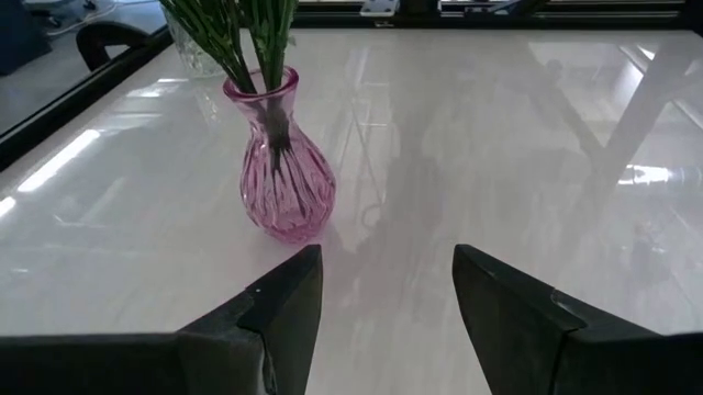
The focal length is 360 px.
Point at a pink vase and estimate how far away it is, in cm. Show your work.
Location: (287, 182)
Opposite edges: (242, 165), (319, 149)
Size in the image = sqrt((319 - 242)^2 + (165 - 149)^2) = 79 px
Actual size ≈ 4.6 cm
Distance = focal length * actual size / size in the image = 360 * 4.6 / 79 = 21.0 cm
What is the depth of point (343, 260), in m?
0.23
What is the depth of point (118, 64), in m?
0.45
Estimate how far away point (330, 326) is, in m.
0.20
